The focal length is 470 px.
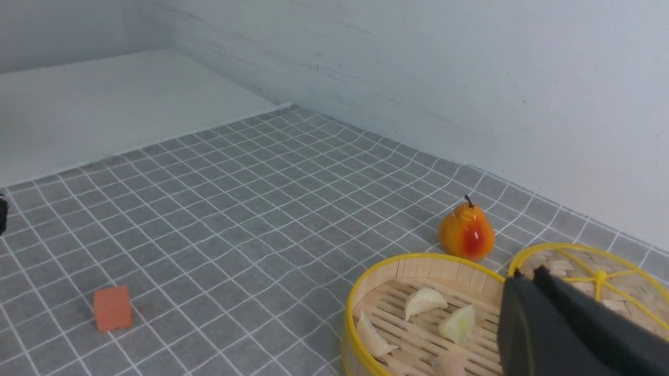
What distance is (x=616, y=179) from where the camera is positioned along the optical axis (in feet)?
2.497

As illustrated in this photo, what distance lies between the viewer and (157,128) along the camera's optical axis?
0.997 meters

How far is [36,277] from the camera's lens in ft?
2.057

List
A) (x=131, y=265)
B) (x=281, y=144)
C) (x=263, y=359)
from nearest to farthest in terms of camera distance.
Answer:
(x=263, y=359) < (x=131, y=265) < (x=281, y=144)

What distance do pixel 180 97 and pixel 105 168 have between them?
1.108ft

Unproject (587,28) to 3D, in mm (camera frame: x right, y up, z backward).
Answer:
(356, 247, -699)

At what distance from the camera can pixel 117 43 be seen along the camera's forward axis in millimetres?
1535

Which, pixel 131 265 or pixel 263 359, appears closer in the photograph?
pixel 263 359

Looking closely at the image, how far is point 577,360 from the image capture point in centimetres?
7.9

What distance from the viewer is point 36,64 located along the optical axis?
1393mm

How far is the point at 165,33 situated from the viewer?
4.607 ft

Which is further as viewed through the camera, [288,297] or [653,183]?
[653,183]

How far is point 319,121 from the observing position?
3.581ft

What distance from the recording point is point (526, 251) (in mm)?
711

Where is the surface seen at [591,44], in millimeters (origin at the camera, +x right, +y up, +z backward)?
(364, 225, -703)

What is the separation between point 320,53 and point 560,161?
21.47 inches

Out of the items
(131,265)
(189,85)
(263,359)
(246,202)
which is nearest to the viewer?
(263,359)

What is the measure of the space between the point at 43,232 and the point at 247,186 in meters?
0.314

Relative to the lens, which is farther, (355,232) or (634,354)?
(355,232)

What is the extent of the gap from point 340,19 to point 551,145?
48.5cm

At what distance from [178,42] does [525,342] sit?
1468 mm

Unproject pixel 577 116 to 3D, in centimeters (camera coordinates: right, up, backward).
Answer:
(37.0, 12.7, -75.7)

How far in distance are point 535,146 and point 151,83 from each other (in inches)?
36.71
